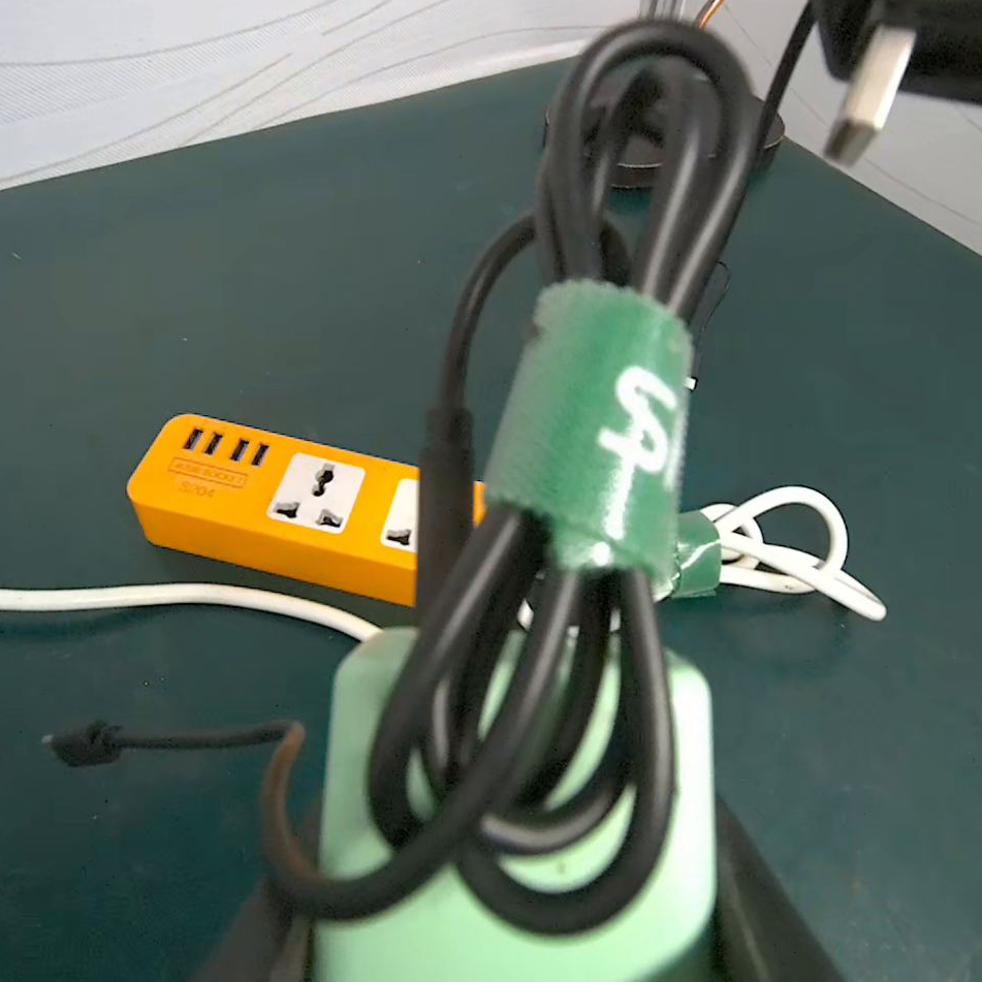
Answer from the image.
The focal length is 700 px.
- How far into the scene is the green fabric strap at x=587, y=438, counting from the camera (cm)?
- About 6.7 cm.
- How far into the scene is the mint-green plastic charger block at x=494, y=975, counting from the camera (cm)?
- About 6.7 cm.
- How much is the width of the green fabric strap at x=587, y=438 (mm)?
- About 19 mm.
